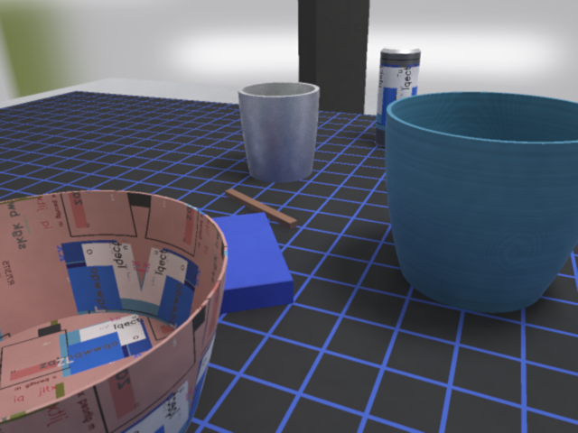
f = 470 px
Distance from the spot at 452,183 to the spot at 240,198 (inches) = 10.5
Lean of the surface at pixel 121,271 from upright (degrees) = 15
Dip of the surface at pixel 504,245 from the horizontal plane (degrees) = 81
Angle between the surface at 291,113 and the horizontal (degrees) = 88
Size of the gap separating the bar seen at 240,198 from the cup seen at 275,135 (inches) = 1.9
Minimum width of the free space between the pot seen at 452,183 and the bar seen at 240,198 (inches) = 4.0
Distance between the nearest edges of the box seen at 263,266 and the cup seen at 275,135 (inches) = 4.8
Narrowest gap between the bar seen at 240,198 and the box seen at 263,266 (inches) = 0.8
